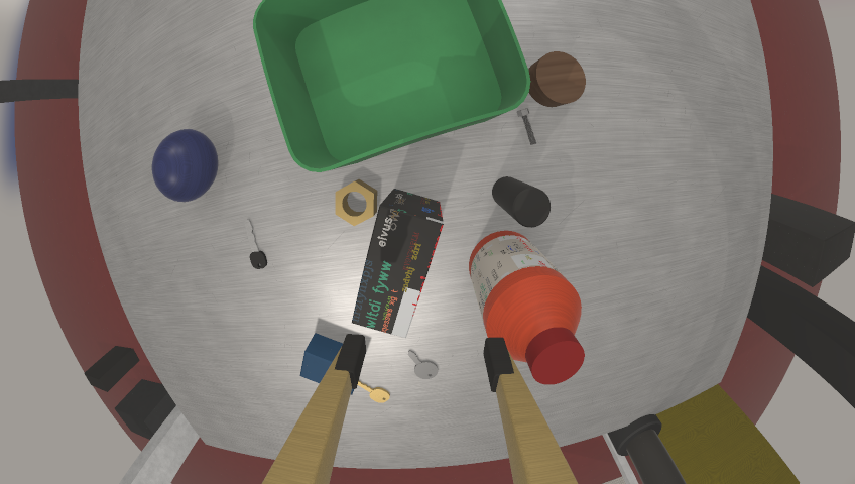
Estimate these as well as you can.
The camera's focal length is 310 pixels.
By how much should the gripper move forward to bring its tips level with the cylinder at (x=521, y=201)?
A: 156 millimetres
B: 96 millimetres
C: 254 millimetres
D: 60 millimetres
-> D: 60 millimetres
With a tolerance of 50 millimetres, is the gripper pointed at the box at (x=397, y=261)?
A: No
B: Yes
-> B: Yes
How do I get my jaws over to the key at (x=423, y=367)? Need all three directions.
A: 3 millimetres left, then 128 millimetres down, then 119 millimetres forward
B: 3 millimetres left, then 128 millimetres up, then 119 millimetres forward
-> A: 3 millimetres left, then 128 millimetres down, then 119 millimetres forward
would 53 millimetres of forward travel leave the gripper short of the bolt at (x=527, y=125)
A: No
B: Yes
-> B: Yes
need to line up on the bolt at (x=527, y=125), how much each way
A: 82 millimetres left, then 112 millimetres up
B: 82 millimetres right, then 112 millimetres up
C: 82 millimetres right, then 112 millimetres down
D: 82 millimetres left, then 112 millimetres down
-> B: 82 millimetres right, then 112 millimetres up
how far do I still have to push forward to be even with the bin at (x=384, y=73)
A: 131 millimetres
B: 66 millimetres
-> A: 131 millimetres
